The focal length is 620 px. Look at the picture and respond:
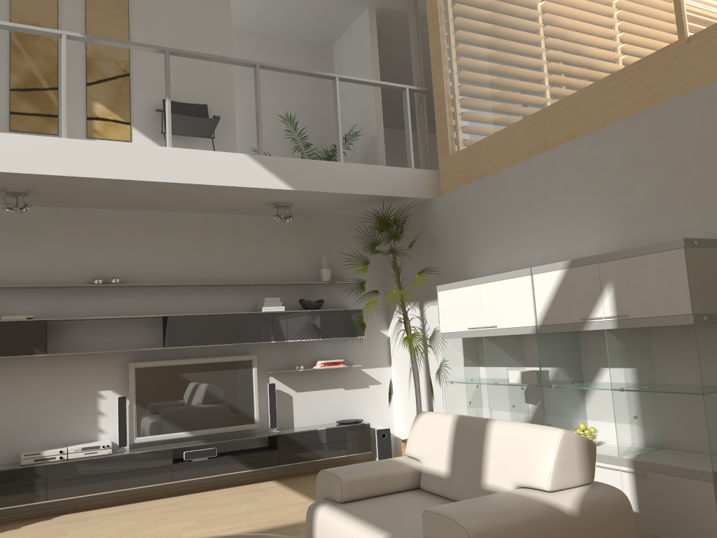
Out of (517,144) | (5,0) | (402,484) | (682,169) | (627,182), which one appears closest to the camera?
(402,484)

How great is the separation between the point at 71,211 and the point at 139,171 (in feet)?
3.93

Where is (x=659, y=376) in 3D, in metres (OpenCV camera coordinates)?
(1.94, 0.69, 4.00)

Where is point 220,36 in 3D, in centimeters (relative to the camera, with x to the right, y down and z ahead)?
(-148, -250, 668)

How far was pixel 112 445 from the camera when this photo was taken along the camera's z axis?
18.6ft

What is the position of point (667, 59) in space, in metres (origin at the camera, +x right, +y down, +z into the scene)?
(2.02, -1.37, 4.07)

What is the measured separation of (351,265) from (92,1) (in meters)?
3.74

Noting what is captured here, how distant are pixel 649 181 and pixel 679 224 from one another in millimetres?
368

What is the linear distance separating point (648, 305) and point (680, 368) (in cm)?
58

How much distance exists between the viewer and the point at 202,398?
19.7ft

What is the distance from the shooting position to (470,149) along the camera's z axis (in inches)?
233

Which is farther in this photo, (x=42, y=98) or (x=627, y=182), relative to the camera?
(x=42, y=98)

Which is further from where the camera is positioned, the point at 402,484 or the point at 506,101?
the point at 506,101

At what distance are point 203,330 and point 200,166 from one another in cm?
159

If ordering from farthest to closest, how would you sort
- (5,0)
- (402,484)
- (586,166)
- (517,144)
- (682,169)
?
(5,0), (517,144), (586,166), (682,169), (402,484)

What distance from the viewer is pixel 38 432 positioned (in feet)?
17.8

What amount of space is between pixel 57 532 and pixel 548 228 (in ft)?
14.6

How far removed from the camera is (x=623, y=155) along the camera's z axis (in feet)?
14.0

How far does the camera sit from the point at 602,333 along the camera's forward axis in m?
4.42

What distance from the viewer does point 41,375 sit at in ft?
18.0

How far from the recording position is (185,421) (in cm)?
590

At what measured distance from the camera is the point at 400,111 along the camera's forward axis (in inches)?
442

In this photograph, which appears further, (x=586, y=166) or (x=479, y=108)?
(x=479, y=108)
